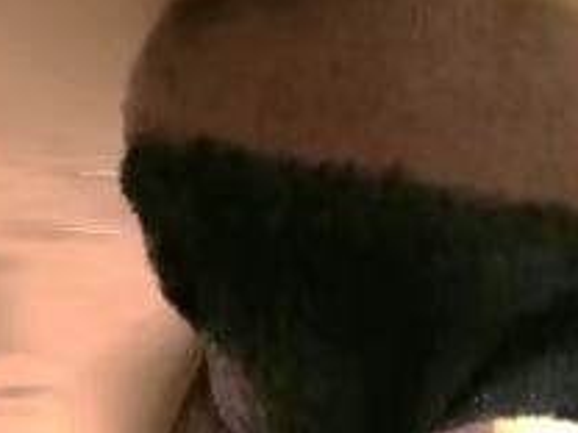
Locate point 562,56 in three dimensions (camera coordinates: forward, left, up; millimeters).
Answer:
(77, -24, 14)

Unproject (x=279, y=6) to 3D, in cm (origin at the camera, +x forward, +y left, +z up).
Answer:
(7.6, 0.1, 1.8)

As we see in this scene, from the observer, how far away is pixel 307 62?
0.237 feet

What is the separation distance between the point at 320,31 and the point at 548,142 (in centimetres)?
2.1

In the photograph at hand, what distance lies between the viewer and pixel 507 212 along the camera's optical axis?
6.8 centimetres

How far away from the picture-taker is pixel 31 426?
12.3 centimetres

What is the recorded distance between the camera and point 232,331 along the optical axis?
2.90 inches

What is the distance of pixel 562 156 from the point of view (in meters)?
0.071

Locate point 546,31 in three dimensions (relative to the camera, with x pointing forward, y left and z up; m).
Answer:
(0.078, -0.023, 0.016)

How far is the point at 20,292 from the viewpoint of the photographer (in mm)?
106

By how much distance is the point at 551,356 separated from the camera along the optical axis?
0.075m

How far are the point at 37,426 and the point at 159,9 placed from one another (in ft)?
0.219

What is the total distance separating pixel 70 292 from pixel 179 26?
0.134 feet

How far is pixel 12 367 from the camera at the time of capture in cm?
11.4

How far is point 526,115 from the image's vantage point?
72 millimetres

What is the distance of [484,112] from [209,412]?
0.052 metres
